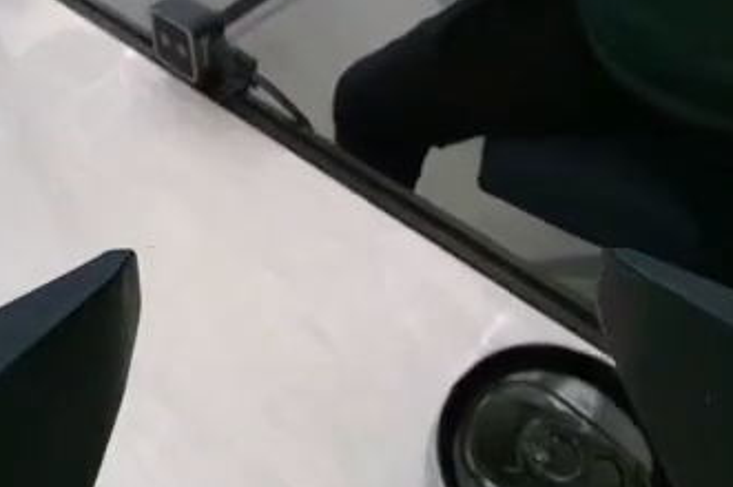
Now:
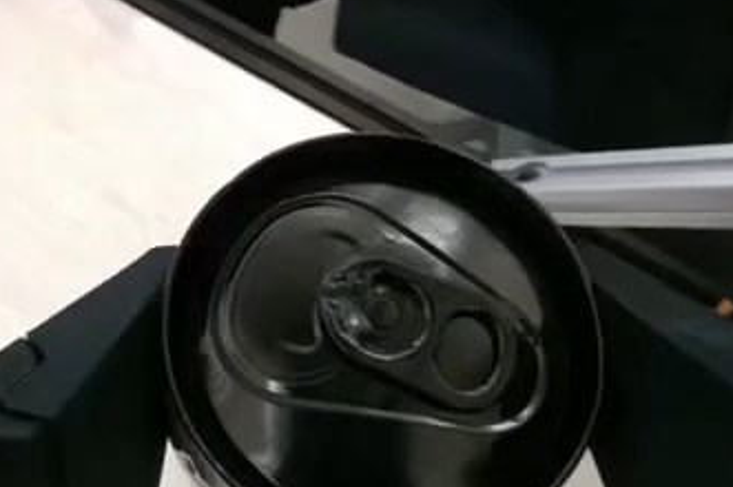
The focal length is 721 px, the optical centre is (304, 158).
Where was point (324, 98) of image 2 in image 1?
[479, 259]
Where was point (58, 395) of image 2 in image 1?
on the gripper
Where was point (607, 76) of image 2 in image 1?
out of view
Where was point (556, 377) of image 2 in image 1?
moved
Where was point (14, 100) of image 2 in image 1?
[239, 247]
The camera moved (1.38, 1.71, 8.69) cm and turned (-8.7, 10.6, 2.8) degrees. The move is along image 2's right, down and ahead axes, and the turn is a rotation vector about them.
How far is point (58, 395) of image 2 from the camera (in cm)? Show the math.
Match in image 1: it moves with the camera, so can't triangulate
Depth: about 6.3 cm
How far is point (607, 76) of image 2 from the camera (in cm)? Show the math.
Match in image 1: out of view, so can't triangulate
Depth: about 58.9 cm
